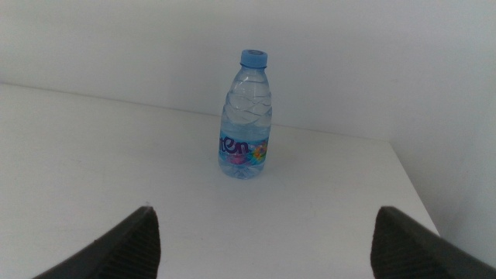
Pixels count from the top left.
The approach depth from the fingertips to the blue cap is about 30.6 centimetres.
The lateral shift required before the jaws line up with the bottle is 0.9 centimetres to the left.
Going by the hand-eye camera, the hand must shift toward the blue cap up.
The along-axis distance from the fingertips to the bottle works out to 30.8 centimetres.
